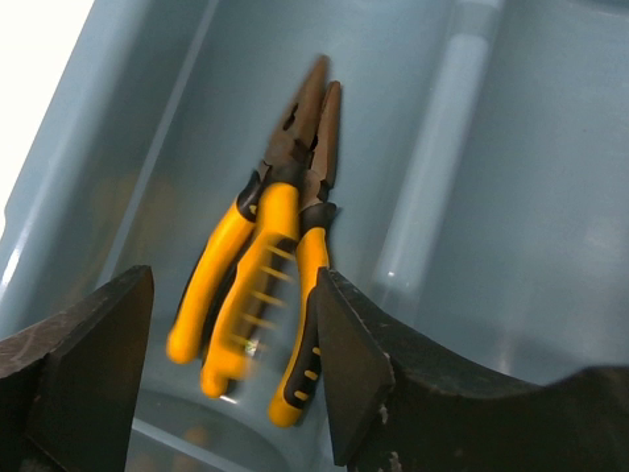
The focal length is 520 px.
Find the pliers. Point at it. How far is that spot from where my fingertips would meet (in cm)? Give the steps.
Where the fingertips would meet: pixel (231, 281), depth ≈ 14.9 cm
Pliers: pixel (280, 215), depth ≈ 22.0 cm
Ahead = object depth - fingertip depth = 22.0 - 14.9 = 7.1 cm
Right of the fingertips ≈ 1.8 cm
Down from the fingertips ≈ -1.9 cm
Distance = √(ahead² + right² + down²) = √(7.1² + 1.8² + (-1.9)²) = 7.6 cm
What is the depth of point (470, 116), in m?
0.173
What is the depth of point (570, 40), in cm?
23.3
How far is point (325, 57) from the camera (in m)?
0.259
